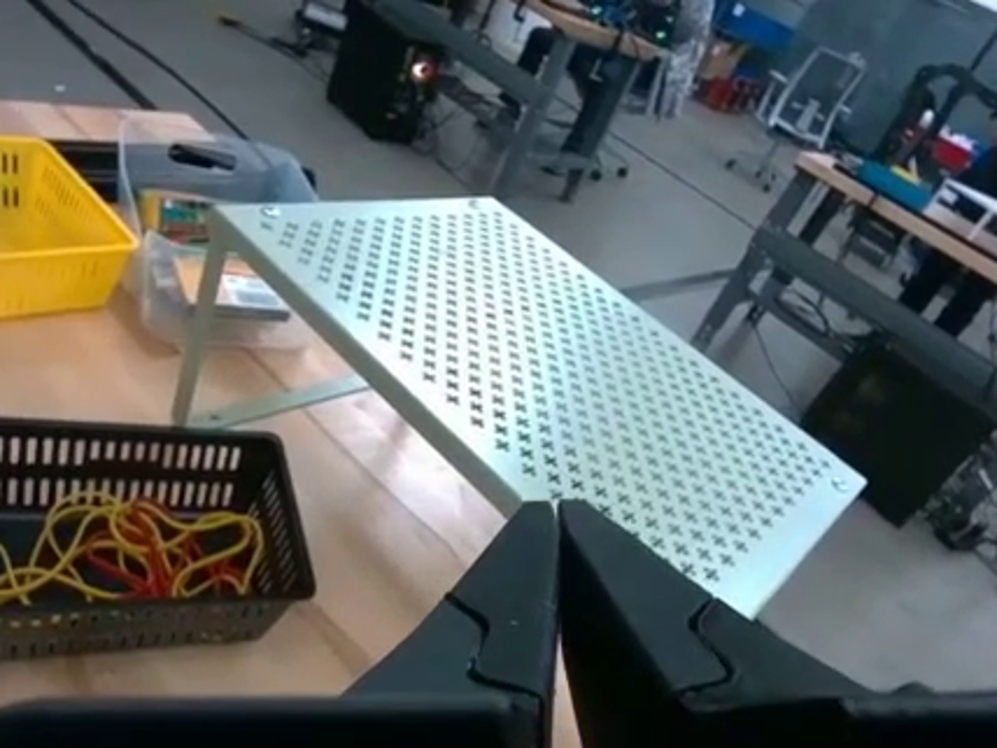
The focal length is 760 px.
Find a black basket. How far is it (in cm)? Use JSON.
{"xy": [8, 464], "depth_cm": 35.9}
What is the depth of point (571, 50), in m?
3.181
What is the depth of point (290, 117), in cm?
323.6
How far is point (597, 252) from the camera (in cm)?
341.4
